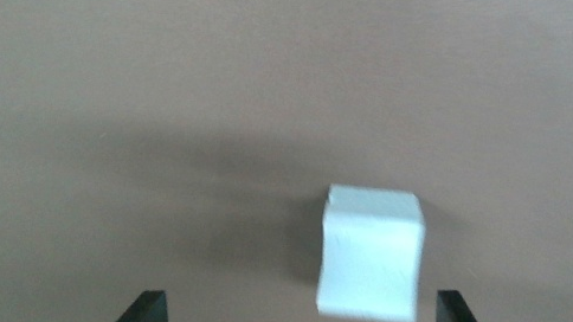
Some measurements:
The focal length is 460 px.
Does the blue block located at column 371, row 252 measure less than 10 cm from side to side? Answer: Yes
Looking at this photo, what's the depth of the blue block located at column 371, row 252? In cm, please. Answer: ~25.9 cm
